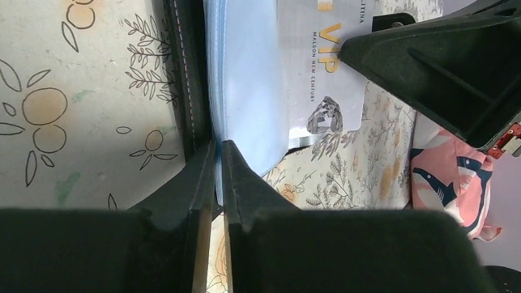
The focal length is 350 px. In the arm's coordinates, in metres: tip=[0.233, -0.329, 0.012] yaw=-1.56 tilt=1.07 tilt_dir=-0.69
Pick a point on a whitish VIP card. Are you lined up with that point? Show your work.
Whitish VIP card: pixel (326, 7)
Going straight down, the gripper lands at: (205, 142)
Gap right in the picture ≈ 0.067 m
Gap up in the picture ≈ 0.063 m
Picture right, in the arm's axes = (cos(yaw), sin(yaw)) = (cos(-1.56), sin(-1.56)) = (0.011, -1.000)
Picture up, in the arm's axes = (-sin(yaw), cos(yaw)) = (1.000, 0.011)
Move = gap right · picture right + gap up · picture up = 0.067 · (0.011, -1.000) + 0.063 · (1.000, 0.011) = (0.064, -0.066) m
Goal = tip + move = (0.233, -0.329) + (0.064, -0.066) = (0.297, -0.395) m
Length of the move = √(0.064² + (-0.066)²) = 0.092 m
Lined up (within 0.02 m)? 0.092 ≥ 0.02, so no
